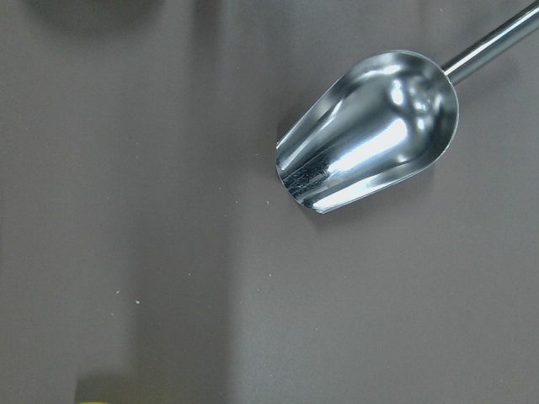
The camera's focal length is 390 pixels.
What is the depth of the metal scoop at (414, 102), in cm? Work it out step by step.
True span ~ 8.9 cm
Opposite edges: (391, 51), (440, 156)
Apparent span = sqrt((440 - 391)**2 + (156 - 51)**2) = 116 px
Depth = focal length * true span / apparent span = 390 * 8.9 / 116 = 29.9 cm
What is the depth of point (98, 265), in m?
0.34
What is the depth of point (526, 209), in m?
0.33
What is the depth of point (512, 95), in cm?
33.2
